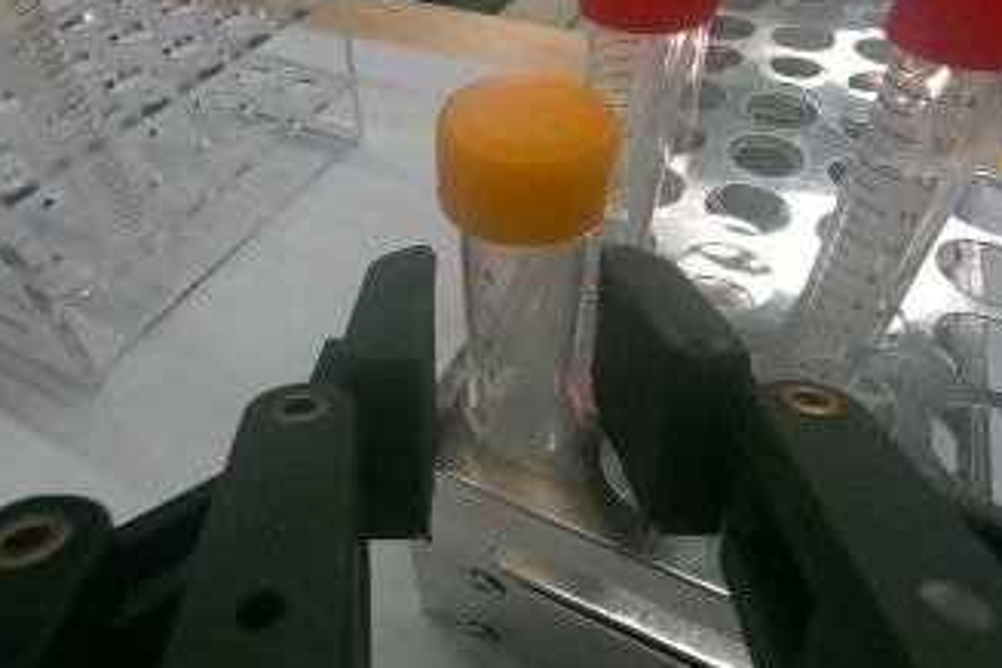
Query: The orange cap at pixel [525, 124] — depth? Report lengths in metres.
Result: 0.073 m
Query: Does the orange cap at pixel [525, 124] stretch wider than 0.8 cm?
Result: yes
